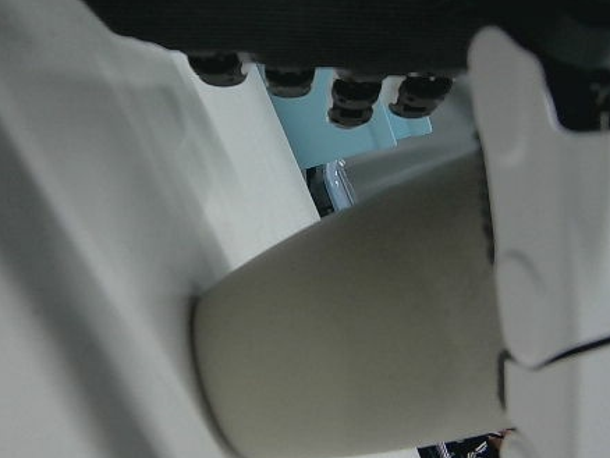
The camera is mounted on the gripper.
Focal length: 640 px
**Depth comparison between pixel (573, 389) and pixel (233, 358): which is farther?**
Pixel (233, 358)

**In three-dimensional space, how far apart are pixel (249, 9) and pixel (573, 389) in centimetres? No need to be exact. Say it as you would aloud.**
Seven centimetres

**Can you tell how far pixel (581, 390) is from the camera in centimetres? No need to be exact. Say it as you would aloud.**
Eight centimetres

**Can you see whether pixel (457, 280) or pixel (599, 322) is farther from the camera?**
Pixel (457, 280)

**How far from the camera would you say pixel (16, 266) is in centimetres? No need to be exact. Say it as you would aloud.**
Eleven centimetres

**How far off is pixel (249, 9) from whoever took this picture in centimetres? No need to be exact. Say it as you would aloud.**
Nine centimetres

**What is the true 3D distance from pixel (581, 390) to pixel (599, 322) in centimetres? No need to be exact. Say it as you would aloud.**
One centimetre

